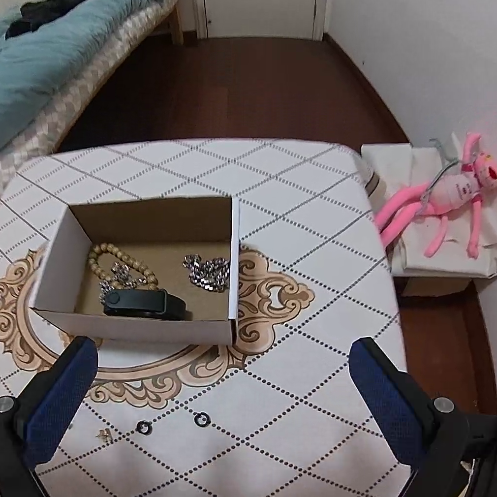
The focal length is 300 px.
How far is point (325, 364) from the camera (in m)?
0.254
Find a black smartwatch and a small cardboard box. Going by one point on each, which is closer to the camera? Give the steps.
Black smartwatch: at (136, 303), depth ≈ 24.0 cm
Small cardboard box: at (157, 232), depth ≈ 31.6 cm
Comparison: 24.0 < 31.6
Answer: black smartwatch
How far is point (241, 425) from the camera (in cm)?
23.0
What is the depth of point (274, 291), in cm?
29.7
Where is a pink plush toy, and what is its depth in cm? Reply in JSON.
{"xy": [455, 190], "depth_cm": 57.8}
